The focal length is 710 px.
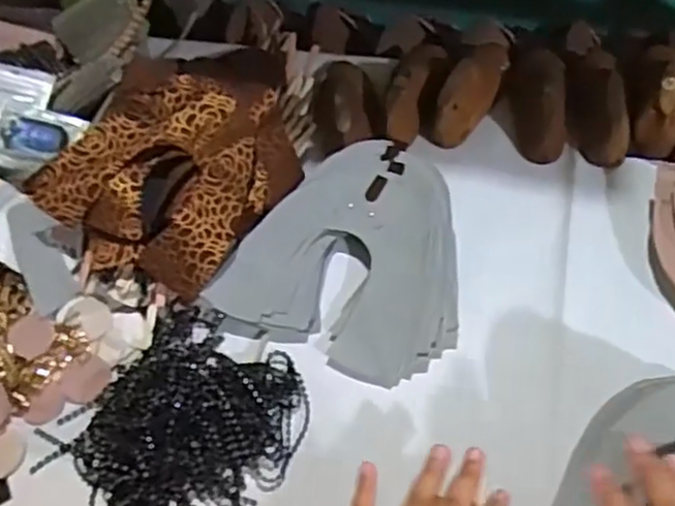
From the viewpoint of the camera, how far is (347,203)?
59.3 cm

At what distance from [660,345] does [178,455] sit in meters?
0.35

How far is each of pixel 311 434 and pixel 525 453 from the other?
147 mm

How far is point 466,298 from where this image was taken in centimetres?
55.7

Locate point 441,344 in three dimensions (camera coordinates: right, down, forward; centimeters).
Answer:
(7.8, 6.8, 53.3)

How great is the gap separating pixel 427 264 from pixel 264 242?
132mm

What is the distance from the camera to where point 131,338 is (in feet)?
1.82

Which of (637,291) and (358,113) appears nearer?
(637,291)

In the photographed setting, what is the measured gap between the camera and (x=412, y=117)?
657 mm

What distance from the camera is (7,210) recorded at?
0.58 metres

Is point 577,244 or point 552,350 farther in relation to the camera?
point 577,244

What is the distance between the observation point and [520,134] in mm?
654

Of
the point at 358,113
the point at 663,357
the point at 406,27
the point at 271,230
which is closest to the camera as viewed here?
the point at 663,357

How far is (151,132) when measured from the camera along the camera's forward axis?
0.58 metres

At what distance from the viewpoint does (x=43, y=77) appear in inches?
26.26

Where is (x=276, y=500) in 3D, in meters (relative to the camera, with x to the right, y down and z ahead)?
(-0.041, 0.166, 0.479)

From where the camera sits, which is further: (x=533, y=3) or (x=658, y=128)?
(x=533, y=3)

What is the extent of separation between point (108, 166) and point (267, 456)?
259 mm

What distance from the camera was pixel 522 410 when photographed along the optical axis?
503 millimetres

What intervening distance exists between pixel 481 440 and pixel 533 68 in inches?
14.53

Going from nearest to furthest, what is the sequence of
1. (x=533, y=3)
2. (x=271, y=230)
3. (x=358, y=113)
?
(x=271, y=230) < (x=358, y=113) < (x=533, y=3)

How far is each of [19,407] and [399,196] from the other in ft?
1.10

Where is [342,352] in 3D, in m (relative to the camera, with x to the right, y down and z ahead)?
(0.004, 0.075, 0.538)
